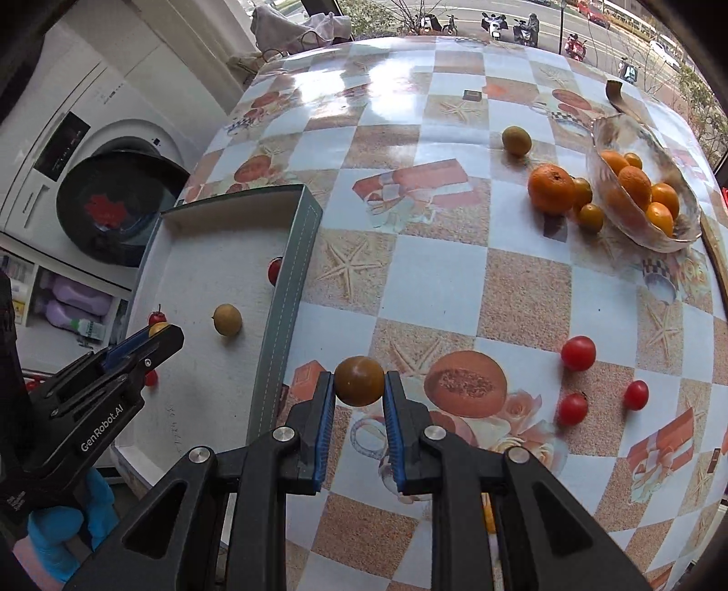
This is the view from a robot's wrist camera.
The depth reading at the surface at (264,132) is 29.2 centimeters.
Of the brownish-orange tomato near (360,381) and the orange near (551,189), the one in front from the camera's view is the brownish-orange tomato.
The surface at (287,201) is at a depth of 21.7 centimeters.
